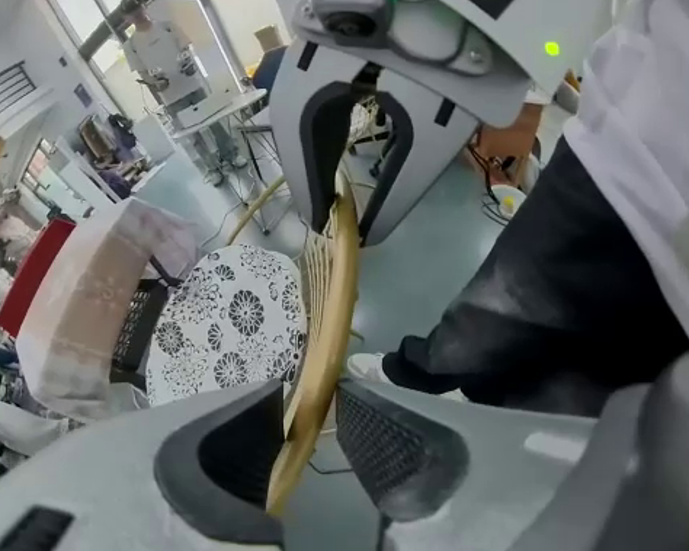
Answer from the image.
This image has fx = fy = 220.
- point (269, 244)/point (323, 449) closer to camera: Point (323, 449).
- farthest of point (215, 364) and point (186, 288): Point (186, 288).
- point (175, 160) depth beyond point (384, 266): 146.6 centimeters.
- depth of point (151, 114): 226.2 centimeters.
